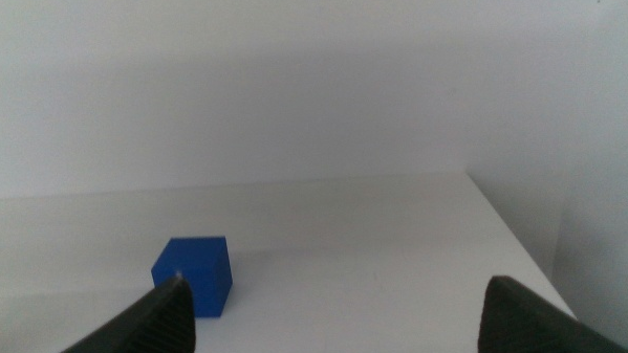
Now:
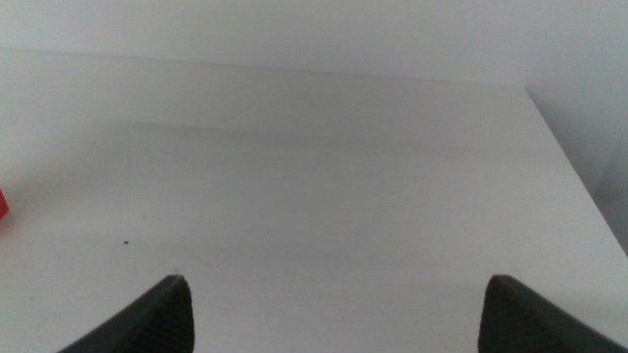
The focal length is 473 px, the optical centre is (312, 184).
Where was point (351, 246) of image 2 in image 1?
out of view
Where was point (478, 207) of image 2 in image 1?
[436, 298]
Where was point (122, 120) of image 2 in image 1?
[83, 256]
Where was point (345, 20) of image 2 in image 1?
[292, 132]
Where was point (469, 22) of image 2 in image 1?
[403, 122]
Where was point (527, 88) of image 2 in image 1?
[468, 173]
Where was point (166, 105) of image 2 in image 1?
[127, 233]
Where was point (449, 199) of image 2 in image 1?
[407, 293]
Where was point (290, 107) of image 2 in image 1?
[249, 219]
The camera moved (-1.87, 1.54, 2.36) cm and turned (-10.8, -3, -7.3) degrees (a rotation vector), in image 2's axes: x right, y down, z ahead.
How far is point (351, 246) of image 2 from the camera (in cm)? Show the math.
Same point in image 1: out of view, so can't triangulate
Estimated depth ~ 36.2 cm
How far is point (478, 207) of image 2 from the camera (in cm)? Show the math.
Same point in image 1: (436, 298)
Lens distortion: small
Without the rotation = (436, 298) rotated by (10.8, 3, 7.3) degrees = (449, 224)
Disparity in x = 449 - 478 = -29 px
Pixels from centre = 449 - 312 = 137 px
Depth = (focal length * move right - pixels from centre * move ahead) / disparity = (473 * (-1.87) - 137 * 2.36) / (-29) = (-884.51 - 323.32) / (-29) = -1207.83 / (-29) = 41.6 cm
